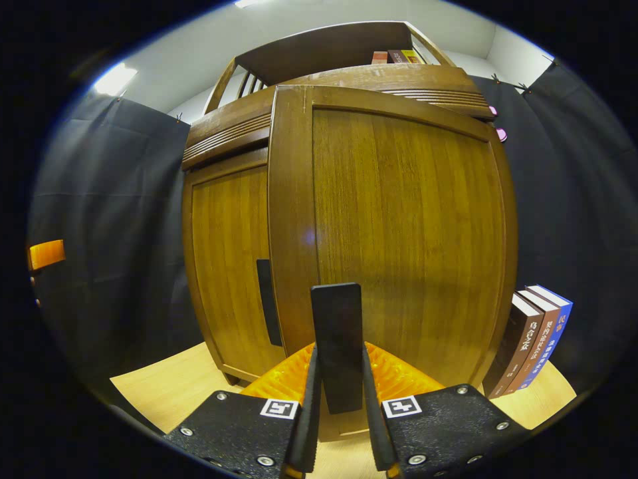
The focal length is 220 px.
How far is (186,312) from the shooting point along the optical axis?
3.057ft

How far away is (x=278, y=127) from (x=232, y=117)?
0.808ft

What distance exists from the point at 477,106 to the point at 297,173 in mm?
285

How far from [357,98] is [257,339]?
1.501 ft

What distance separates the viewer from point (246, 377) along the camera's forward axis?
0.39m

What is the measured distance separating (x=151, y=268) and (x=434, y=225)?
3.848ft

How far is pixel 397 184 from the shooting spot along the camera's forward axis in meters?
0.20

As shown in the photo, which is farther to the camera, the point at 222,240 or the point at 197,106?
the point at 197,106

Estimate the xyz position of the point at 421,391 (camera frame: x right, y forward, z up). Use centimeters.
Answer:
(4.6, 6.6, -8.0)

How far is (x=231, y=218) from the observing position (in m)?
0.34

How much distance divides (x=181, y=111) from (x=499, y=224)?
2011mm

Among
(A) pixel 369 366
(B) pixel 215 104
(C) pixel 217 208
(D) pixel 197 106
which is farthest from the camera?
(D) pixel 197 106

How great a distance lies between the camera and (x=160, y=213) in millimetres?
915

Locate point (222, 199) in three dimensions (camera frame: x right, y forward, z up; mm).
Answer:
(-173, 347, 80)

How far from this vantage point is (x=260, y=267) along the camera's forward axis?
0.31 m

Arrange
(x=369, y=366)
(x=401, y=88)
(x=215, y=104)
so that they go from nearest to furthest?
(x=369, y=366) → (x=401, y=88) → (x=215, y=104)

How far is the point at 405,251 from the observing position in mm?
205

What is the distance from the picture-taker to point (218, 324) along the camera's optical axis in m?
0.39

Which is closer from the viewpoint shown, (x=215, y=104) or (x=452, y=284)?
(x=452, y=284)

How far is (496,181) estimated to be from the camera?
191 mm

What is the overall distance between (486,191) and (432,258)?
122 millimetres

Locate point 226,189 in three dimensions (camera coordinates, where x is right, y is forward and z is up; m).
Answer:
(-0.162, 0.341, 0.099)

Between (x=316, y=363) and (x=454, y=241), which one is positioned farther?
(x=454, y=241)
